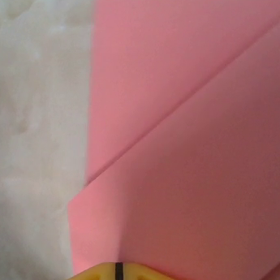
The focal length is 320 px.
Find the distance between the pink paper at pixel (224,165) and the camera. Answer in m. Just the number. 0.070
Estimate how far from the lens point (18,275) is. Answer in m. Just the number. 0.156
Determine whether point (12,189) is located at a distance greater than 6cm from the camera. yep
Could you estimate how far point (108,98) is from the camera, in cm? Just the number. 8.9
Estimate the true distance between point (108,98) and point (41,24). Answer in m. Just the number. 0.045
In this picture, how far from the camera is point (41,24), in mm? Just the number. 112
